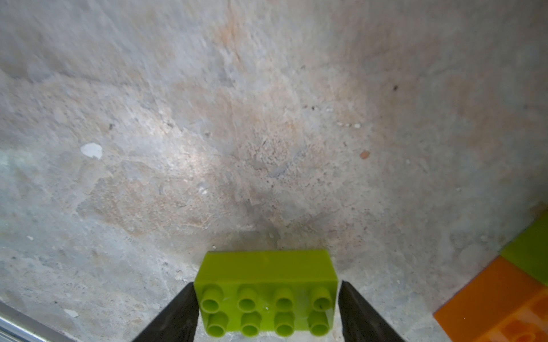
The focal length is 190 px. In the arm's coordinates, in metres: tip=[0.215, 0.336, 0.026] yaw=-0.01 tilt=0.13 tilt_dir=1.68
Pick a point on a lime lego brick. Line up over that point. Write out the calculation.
Lime lego brick: at (267, 284)
Spot straight below the gripper: (267, 289)
Error right in the image: about 0.000 m
Error up in the image: about 0.012 m
Image right, in the arm's axes = (cos(yaw), sin(yaw)) = (cos(-0.01), sin(-0.01)) = (1.000, -0.010)
Image up, in the arm's axes = (-sin(yaw), cos(yaw)) = (0.010, 1.000)
Move = error right * image right + error up * image up = 0.000 * (1.000, -0.010) + 0.012 * (0.010, 1.000) = (0.000, 0.012) m
Target = tip + move = (0.215, 0.336) + (0.000, 0.012) = (0.215, 0.348) m
Distance to move = sqrt(0.000^2 + 0.012^2) = 0.012 m
Lined up already (within 0.02 m)? 0.012 < 0.02, so yes
